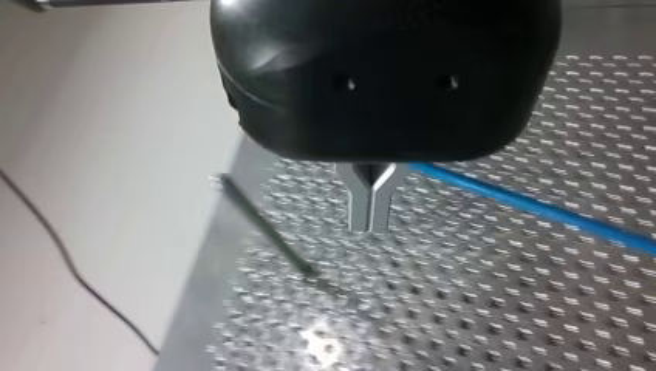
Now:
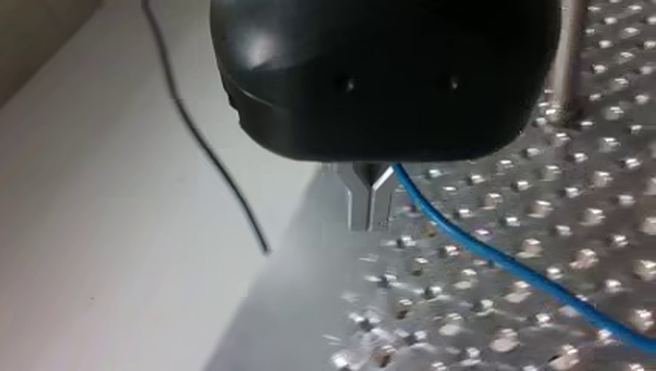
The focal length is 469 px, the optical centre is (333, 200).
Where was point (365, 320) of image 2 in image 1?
out of view
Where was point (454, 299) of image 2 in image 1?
out of view
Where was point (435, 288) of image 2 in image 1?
out of view
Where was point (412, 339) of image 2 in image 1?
out of view
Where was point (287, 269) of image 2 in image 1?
out of view
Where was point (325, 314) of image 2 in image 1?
out of view
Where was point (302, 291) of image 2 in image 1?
out of view
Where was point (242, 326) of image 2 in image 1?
out of view
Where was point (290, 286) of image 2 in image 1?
out of view
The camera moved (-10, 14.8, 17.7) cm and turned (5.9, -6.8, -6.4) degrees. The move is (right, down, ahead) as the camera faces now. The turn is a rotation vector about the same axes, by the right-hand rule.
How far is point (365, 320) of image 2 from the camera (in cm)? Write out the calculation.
Match in image 1: out of view, so can't triangulate
Depth by eye ~ 19.4 cm
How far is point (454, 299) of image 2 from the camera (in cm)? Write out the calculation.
Match in image 1: out of view, so can't triangulate
Depth by eye ~ 18.9 cm
